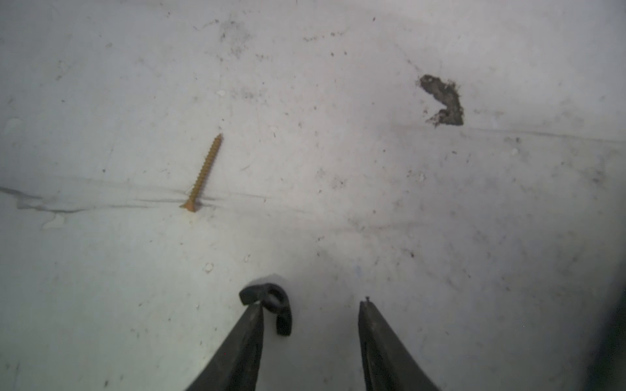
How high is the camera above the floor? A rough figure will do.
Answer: It's 11 cm up.
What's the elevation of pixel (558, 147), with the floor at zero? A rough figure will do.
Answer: Its height is 0 cm.
